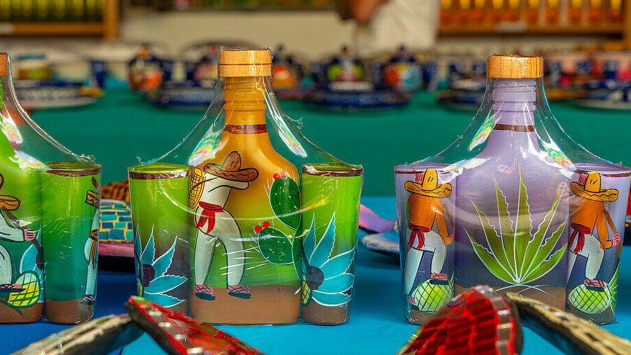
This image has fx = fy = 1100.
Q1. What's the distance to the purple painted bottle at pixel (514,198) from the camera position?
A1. Depth: 83.0 cm.

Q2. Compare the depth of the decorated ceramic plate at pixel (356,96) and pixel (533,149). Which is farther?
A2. The decorated ceramic plate at pixel (356,96), by depth.

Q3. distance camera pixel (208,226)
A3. 83.2 cm or so.

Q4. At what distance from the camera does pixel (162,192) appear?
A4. 82.3 cm, roughly.

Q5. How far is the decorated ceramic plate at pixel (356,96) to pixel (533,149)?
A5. Close to 95.9 cm.

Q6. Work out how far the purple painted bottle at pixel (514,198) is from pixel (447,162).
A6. Around 5.9 cm.

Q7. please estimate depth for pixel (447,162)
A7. It's 85.1 cm away.

